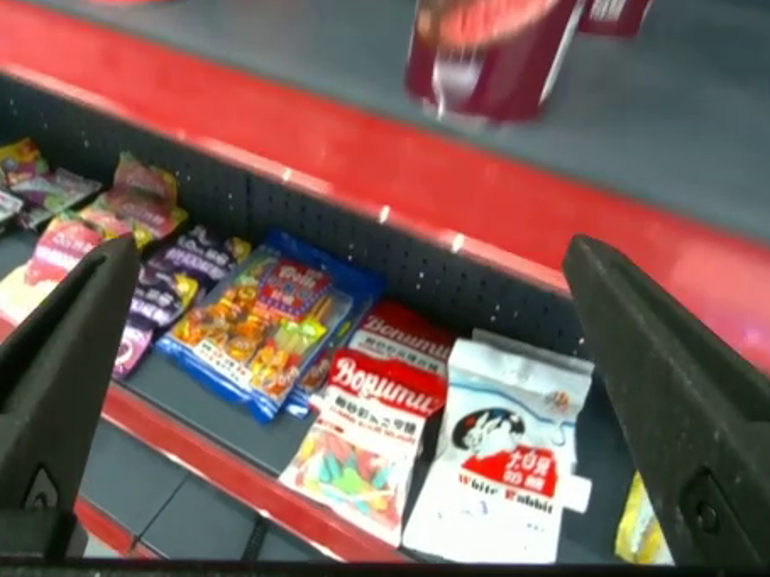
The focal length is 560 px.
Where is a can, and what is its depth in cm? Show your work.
Location: (498, 12)
Edges: (413, 32), (567, 46)
Size in pixels = √((567 − 413)² + (46 − 32)²) = 155 px
Real size ≈ 6.0 cm
Depth = focal length × real size / size in pixels = 560 × 6.0 / 155 = 21.7 cm
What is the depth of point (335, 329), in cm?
66.4
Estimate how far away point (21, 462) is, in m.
0.07
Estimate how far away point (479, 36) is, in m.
0.21
